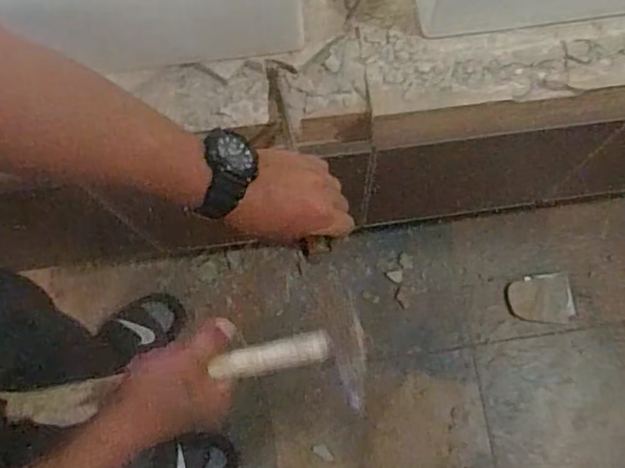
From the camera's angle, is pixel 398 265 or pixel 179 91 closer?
pixel 179 91

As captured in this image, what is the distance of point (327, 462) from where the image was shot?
4.020 ft

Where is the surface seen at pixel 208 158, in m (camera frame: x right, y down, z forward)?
(-0.080, -0.059, 0.472)

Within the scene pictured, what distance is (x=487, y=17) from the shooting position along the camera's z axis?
0.630m

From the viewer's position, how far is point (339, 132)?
2.150 ft

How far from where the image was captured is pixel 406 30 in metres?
0.629

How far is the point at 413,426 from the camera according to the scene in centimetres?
125.4

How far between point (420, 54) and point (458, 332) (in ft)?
2.686

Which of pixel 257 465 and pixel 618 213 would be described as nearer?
pixel 257 465

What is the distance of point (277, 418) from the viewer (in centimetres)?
124.1

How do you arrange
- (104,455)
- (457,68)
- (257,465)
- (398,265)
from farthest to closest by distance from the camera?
(398,265) → (257,465) → (457,68) → (104,455)

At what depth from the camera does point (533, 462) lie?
121.9cm

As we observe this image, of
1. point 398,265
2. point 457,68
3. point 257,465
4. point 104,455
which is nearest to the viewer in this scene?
point 104,455

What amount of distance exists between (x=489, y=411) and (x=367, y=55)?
2.994 feet

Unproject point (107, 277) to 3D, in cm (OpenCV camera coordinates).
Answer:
(-45.6, 9.8, 137.0)

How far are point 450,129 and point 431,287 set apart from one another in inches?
27.90

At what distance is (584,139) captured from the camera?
1000 millimetres

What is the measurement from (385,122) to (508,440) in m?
0.893

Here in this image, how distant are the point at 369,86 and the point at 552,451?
37.71 inches

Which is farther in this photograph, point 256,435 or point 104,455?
point 256,435

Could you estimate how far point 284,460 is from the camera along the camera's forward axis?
1225 millimetres

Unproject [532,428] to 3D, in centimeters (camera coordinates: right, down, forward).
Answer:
(46.8, 41.3, 123.9)

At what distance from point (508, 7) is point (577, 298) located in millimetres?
870
